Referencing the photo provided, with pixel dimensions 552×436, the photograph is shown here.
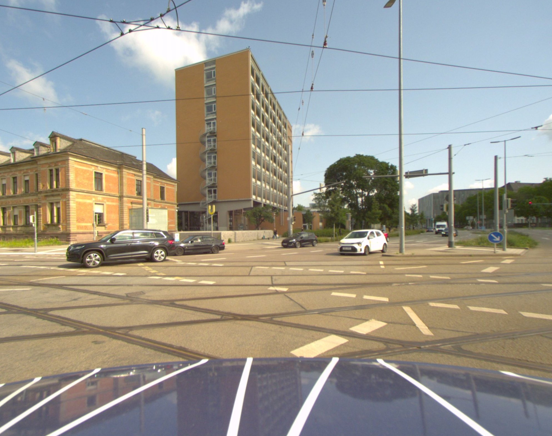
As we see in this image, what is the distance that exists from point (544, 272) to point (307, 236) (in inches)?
585

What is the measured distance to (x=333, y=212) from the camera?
109ft

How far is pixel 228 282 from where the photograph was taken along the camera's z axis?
306 inches

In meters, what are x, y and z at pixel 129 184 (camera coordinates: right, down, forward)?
(-21.34, -4.80, 34.86)

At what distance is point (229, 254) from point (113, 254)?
856cm

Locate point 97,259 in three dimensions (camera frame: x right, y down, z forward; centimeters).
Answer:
(-751, 172, 983)

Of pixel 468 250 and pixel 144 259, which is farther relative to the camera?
pixel 468 250

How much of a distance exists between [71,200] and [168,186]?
17.8 m

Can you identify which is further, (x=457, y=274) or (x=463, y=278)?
(x=457, y=274)

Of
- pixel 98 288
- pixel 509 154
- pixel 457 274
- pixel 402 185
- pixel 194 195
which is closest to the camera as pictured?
pixel 98 288

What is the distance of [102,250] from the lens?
9.88 m

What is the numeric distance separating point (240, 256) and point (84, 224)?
976 inches

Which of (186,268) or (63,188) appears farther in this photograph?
(63,188)

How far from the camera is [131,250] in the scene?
1071cm

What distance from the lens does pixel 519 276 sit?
8.78 m

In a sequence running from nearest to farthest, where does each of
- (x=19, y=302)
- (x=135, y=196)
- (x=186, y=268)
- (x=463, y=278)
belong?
(x=19, y=302), (x=463, y=278), (x=186, y=268), (x=135, y=196)

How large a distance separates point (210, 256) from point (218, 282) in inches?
373

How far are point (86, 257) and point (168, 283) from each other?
4839mm

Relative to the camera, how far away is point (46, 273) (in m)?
9.10

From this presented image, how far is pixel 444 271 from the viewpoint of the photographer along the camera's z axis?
980 centimetres

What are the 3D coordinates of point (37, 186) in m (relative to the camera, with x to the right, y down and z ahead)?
(-29.72, -3.89, 28.76)

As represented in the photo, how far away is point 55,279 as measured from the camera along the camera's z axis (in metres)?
8.10

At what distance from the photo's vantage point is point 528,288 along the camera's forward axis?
7154 mm
